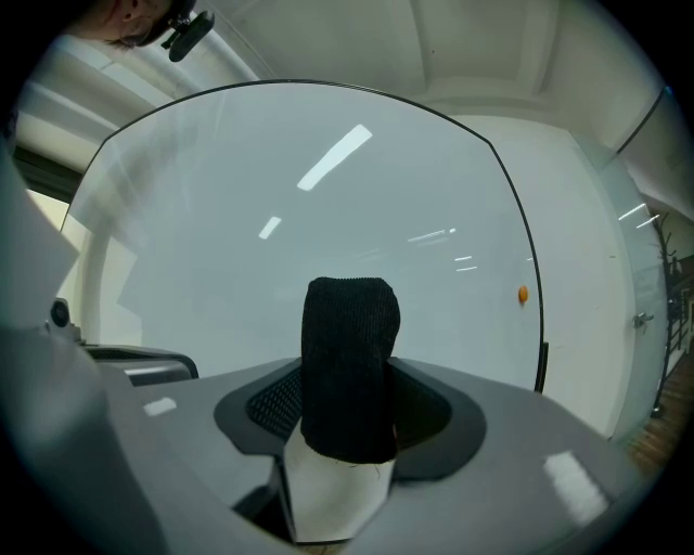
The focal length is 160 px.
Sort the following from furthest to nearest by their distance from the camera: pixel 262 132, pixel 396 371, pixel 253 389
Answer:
pixel 262 132 > pixel 396 371 > pixel 253 389

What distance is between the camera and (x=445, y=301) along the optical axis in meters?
0.558

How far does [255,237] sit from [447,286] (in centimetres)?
67.9

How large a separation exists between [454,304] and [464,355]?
236 millimetres

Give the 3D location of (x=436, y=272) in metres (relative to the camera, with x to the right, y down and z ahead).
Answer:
(0.320, -0.012, 0.553)

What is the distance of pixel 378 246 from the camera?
0.522m

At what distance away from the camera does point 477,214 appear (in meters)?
0.611

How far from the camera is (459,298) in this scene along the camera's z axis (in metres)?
0.568

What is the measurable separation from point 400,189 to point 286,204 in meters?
0.414

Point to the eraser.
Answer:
(350, 352)

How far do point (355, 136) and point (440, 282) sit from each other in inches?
27.30

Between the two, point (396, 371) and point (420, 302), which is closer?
point (396, 371)

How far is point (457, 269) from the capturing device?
570mm

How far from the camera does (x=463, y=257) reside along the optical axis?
0.579 metres

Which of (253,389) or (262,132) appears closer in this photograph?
(253,389)

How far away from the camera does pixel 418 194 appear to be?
0.570 meters

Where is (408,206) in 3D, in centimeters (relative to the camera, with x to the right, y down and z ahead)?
(22.0, -25.6, 55.7)

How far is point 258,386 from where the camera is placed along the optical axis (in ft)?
0.189
